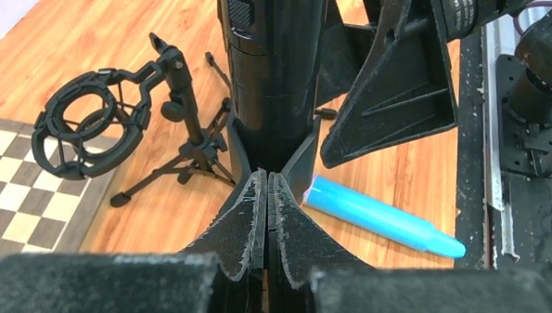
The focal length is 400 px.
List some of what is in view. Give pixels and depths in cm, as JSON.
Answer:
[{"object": "light blue microphone", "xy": [380, 218], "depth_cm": 42.0}, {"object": "long black microphone", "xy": [274, 19], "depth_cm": 12.4}, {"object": "shock mount", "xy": [145, 115], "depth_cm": 30.4}]

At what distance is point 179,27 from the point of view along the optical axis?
0.633m

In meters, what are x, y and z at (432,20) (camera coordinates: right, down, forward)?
(0.081, -0.070, 0.204)

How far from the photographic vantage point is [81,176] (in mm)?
293

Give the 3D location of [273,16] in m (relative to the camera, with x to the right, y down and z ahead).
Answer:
(-0.001, -0.044, 0.123)

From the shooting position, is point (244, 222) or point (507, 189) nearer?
point (244, 222)

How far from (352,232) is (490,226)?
157 millimetres

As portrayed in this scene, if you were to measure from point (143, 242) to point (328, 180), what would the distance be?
0.214 metres

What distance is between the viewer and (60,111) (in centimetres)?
30.6

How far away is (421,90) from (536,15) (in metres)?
0.537

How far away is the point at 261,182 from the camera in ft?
0.422

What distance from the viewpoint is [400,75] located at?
223 millimetres

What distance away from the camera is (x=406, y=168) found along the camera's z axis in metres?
0.487

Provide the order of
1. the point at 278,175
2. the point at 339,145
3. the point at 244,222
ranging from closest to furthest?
the point at 244,222 → the point at 278,175 → the point at 339,145

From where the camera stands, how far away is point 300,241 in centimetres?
8.5

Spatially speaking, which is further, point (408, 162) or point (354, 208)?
point (408, 162)

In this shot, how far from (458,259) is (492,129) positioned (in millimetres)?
183

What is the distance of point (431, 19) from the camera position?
0.671 ft
